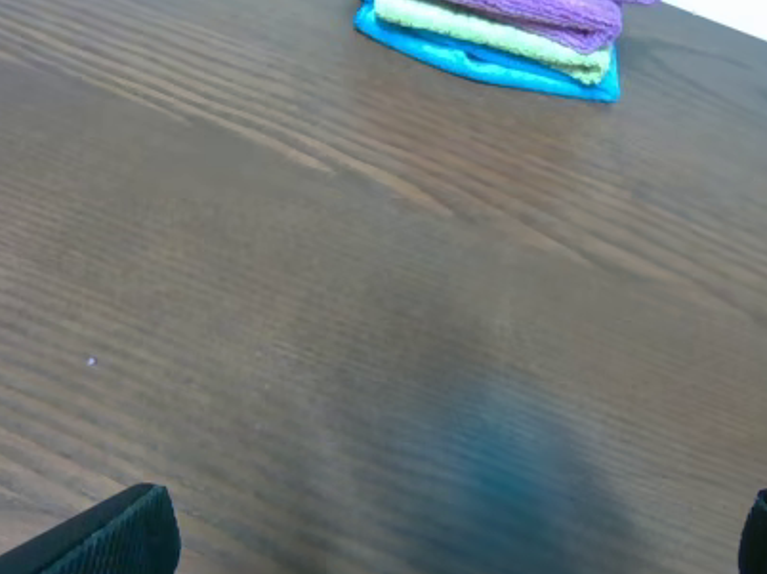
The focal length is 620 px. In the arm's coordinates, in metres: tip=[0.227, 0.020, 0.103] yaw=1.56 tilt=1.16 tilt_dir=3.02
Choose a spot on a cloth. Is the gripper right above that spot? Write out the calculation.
Cloth: pixel (416, 12)
Where the gripper would land: below the picture
Offset right in the picture ≈ -0.003 m
Offset up in the picture ≈ 0.322 m
Picture right, in the arm's axes = (cos(yaw), sin(yaw)) = (cos(1.56), sin(1.56)) = (0.011, 1.000)
Picture up, in the arm's axes = (-sin(yaw), cos(yaw)) = (-1.000, 0.011)
Move = offset right × picture right + offset up × picture up = -0.003 × (0.011, 1.000) + 0.322 × (-1.000, 0.011) = (-0.322, 0.001) m
Goal = tip + move = (0.227, 0.020) + (-0.322, 0.001) = (-0.095, 0.021) m
Length of the move = √((-0.322)² + 0.001²) = 0.322 m
Lined up (within 0.02 m)? 0.322 ≥ 0.02, so no
